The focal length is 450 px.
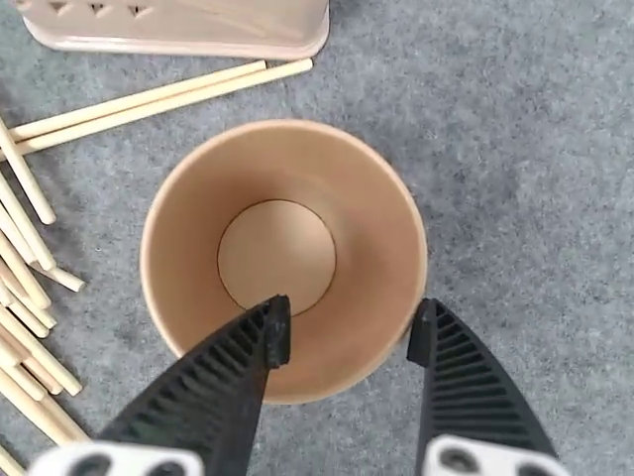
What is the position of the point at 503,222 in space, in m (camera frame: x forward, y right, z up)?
(0.239, 0.094, 0.009)

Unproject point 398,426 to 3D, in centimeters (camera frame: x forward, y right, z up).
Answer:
(22.6, 3.6, -9.5)

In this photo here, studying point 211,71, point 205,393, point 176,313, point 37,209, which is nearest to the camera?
point 205,393

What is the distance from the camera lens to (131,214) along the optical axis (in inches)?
8.42

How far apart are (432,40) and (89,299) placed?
217 millimetres

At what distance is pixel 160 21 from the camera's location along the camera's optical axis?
19.3 centimetres

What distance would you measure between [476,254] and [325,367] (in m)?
0.129

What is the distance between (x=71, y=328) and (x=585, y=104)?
0.290m

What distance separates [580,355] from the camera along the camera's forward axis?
241 millimetres

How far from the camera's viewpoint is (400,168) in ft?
0.765

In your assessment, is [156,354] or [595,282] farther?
[595,282]

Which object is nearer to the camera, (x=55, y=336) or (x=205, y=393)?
(x=205, y=393)

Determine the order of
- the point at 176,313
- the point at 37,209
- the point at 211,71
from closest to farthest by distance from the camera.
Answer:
1. the point at 176,313
2. the point at 37,209
3. the point at 211,71

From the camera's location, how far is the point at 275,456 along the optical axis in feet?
0.711

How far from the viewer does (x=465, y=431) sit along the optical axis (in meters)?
0.082

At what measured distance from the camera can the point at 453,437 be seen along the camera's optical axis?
0.266 ft

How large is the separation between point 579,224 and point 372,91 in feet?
0.437

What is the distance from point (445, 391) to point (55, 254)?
0.191 m

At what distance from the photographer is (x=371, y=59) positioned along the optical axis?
9.23 inches

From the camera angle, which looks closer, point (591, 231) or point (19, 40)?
point (19, 40)

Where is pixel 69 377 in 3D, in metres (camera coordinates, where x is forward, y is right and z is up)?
(0.204, -0.117, -0.063)

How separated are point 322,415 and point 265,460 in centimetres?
3.4

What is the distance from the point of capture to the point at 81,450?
0.235 ft
